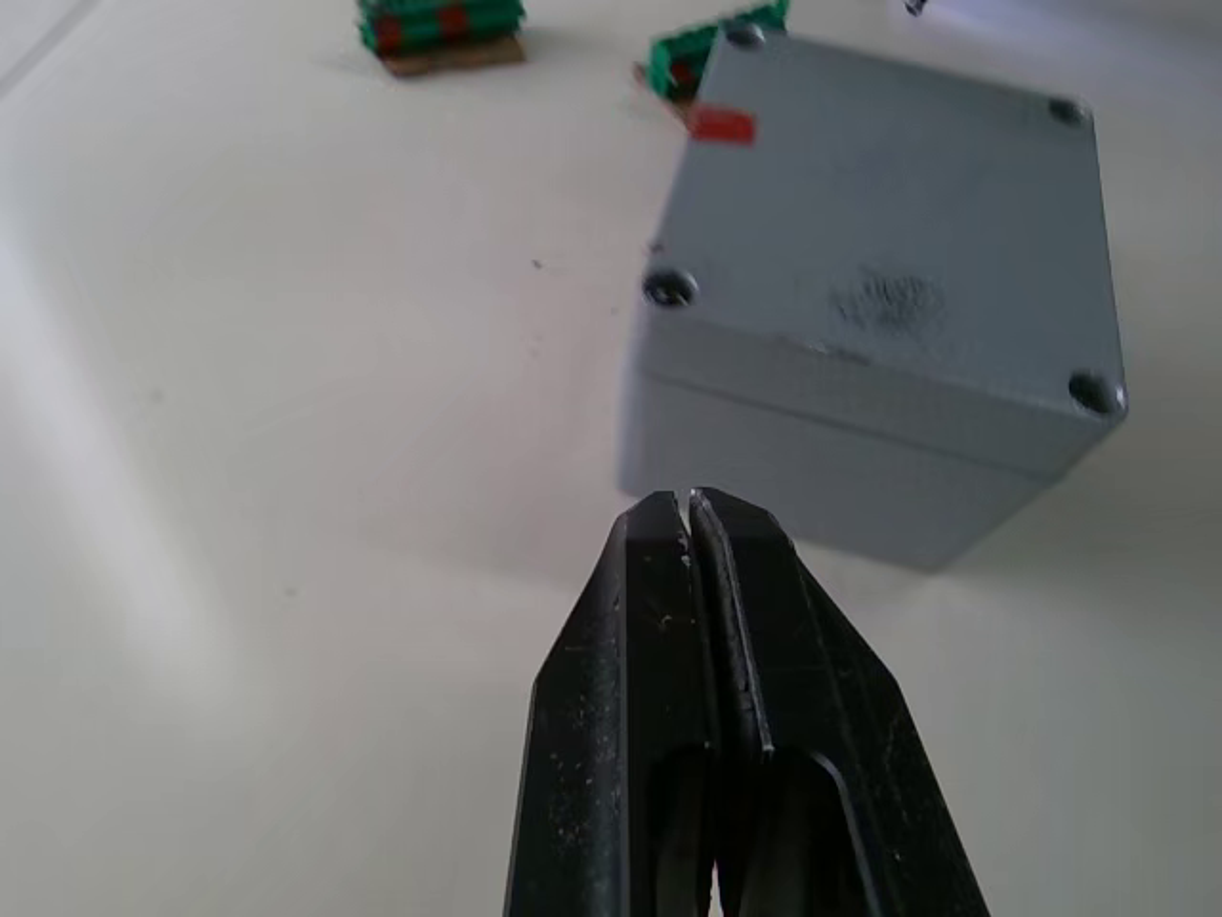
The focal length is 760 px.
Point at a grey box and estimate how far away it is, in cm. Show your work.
Pixel: (875, 344)
Edges: (651, 254), (1121, 363)
Apparent span = √((1121 - 651)² + (363 - 254)²) = 482 px
True span ≈ 7.3 cm
Distance = focal length · true span / apparent span = 760 · 7.3 / 482 = 11.5 cm
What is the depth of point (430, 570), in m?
0.15
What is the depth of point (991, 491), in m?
0.13
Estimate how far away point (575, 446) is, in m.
0.16
